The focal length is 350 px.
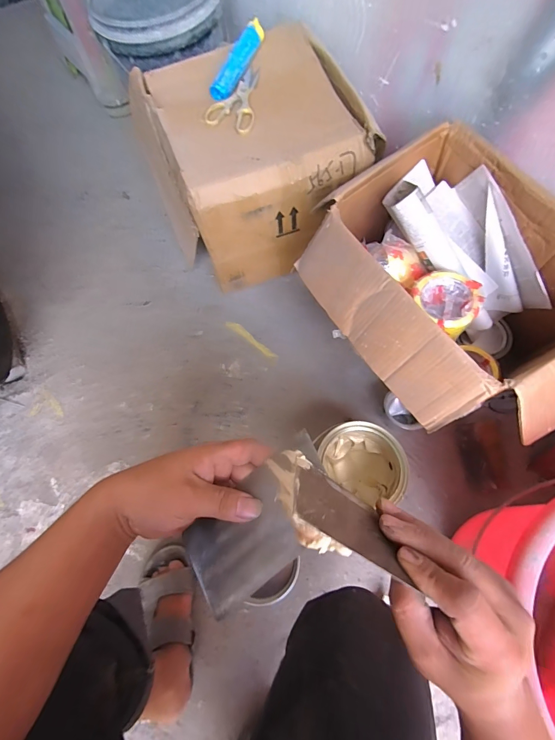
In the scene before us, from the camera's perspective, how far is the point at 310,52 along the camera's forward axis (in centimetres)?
76.7

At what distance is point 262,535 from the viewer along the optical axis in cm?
27.8

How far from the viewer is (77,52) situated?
116.5 cm

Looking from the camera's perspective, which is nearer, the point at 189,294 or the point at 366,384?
the point at 366,384

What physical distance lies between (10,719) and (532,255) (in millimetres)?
834

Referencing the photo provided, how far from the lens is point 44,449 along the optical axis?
0.802 metres

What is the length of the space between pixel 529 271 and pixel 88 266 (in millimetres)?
1072

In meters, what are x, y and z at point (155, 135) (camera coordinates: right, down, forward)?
(-0.256, -0.490, 0.742)

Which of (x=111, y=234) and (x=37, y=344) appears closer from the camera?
(x=37, y=344)

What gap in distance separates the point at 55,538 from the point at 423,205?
616 millimetres

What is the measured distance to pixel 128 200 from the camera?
1101mm

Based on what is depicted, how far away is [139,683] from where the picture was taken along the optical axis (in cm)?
42.1

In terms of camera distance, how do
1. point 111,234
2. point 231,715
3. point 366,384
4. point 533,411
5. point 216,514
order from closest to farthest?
1. point 216,514
2. point 533,411
3. point 231,715
4. point 366,384
5. point 111,234

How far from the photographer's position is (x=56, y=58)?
4.458ft

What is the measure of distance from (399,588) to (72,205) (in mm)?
1323

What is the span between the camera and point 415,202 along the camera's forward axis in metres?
0.551

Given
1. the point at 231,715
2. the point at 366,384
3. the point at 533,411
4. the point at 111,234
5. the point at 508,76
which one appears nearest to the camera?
the point at 533,411

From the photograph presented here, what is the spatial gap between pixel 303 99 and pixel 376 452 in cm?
73.7

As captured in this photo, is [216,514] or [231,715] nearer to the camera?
[216,514]

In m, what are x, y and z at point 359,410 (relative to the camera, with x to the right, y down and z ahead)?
(0.190, 0.094, 0.823)

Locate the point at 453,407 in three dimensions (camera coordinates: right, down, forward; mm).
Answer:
(254, 55, 513)

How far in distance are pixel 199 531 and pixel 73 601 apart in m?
0.101

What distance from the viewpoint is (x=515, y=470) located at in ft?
2.536
